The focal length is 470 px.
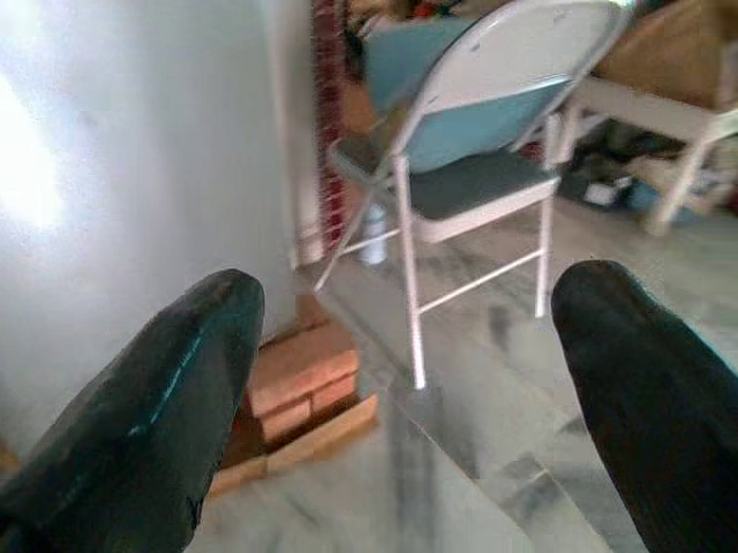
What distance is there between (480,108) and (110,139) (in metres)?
0.590

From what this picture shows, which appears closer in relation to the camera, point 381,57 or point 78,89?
point 78,89

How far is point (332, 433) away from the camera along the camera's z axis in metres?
0.872

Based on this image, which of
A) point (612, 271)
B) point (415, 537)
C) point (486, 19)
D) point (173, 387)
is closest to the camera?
point (173, 387)

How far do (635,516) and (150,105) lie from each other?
57.5cm

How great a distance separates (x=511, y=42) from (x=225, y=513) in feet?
2.907

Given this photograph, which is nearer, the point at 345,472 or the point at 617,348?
the point at 617,348

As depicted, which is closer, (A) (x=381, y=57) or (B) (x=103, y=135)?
(B) (x=103, y=135)

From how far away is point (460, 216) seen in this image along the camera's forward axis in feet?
2.761

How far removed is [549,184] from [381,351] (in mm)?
519

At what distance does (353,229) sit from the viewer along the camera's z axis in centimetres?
100.1

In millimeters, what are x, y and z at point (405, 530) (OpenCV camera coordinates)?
(63, 438, 786)

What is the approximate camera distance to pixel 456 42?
0.622 meters

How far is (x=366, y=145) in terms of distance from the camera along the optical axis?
98.8 centimetres

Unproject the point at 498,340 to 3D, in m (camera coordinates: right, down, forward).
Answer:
(0.315, 0.163, 1.118)

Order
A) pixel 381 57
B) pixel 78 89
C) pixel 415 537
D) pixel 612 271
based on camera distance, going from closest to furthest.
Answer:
1. pixel 612 271
2. pixel 78 89
3. pixel 415 537
4. pixel 381 57

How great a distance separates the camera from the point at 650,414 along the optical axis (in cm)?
7.0

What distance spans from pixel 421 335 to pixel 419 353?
172 millimetres

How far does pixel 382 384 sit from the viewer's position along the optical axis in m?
1.013

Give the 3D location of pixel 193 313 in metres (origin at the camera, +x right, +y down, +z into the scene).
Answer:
(-0.028, 0.006, 0.073)

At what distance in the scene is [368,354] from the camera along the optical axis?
108.0 centimetres

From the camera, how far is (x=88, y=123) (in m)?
0.487
